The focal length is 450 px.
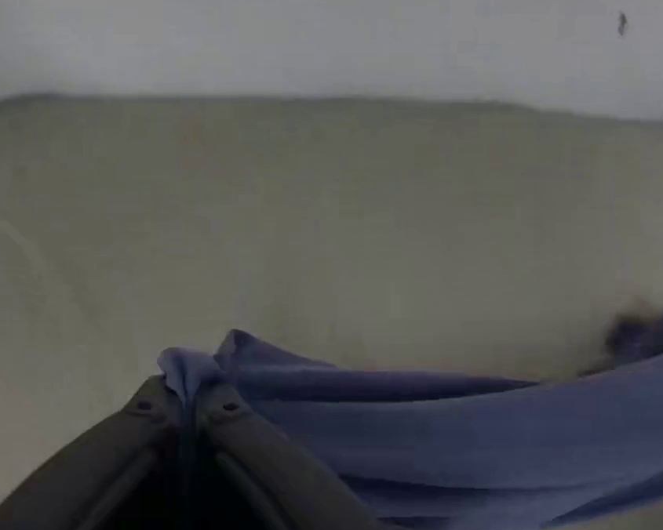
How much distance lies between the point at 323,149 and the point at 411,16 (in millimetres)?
328

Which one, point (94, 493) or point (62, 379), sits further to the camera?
point (62, 379)

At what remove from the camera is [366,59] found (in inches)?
30.61

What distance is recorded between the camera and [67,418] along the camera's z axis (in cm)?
31.4

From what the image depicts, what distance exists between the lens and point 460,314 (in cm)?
43.8

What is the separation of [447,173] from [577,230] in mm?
196

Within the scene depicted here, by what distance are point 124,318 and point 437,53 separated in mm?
710

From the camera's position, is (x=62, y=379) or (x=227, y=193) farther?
(x=227, y=193)

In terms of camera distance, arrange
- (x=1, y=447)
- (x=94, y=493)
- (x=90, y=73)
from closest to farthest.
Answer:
1. (x=94, y=493)
2. (x=1, y=447)
3. (x=90, y=73)

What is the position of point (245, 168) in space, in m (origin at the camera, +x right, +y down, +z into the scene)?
(-0.115, -0.133, 0.593)

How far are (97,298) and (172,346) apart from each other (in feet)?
0.333

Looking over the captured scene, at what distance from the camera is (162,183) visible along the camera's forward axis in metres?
0.553

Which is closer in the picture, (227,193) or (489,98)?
(227,193)

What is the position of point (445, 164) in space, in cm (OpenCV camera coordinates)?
(16.8, -13.8, 63.0)

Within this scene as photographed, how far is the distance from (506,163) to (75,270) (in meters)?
0.602

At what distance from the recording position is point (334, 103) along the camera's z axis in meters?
0.747

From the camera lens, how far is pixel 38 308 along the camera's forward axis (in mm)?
384

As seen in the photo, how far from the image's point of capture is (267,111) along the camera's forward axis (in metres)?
0.715

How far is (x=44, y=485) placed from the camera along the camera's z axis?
0.196 feet

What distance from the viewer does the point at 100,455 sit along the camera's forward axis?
0.072 m

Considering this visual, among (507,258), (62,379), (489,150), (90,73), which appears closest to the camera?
(62,379)

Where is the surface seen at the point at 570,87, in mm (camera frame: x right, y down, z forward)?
(521, -332, 820)

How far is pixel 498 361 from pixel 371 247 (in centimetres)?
18.4
